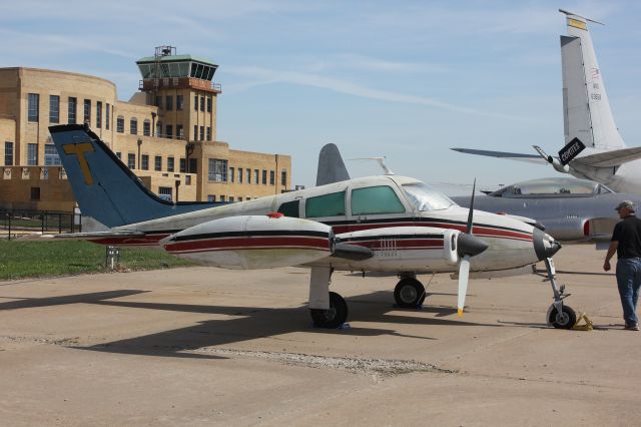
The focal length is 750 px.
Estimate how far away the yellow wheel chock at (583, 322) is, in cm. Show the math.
Endpoints: (572, 327), (593, 327)
Physical size ≈ 30.5 cm
Size in pixels = 593 − 572 = 21 px
Depth = focal length × physical size ÷ size in pixels = 750 × 30.5 ÷ 21 = 1089.3 cm
